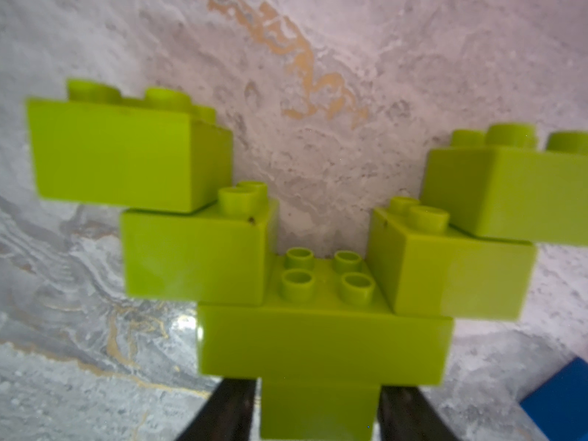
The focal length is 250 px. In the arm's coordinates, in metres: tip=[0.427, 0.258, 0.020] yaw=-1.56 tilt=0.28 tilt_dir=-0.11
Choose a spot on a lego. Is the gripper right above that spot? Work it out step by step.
Lego: at (322, 336)
Where the gripper would land: (314, 356)
Gap right in the image ≈ 0.001 m
Gap up in the image ≈ 0.029 m
Image right, in the arm's axes = (cos(yaw), sin(yaw)) = (cos(-1.56), sin(-1.56)) = (0.011, -1.000)
Image up, in the arm's axes = (-sin(yaw), cos(yaw)) = (1.000, 0.011)
Move = gap right × image right + gap up × image up = 0.001 × (0.011, -1.000) + 0.029 × (1.000, 0.011) = (0.029, -0.001) m
Goal = tip + move = (0.427, 0.258) + (0.029, -0.001) = (0.456, 0.257) m
Length of the move = √(0.029² + (-0.001)²) = 0.029 m
Lined up (within 0.02 m)? 0.029 ≥ 0.02, so no
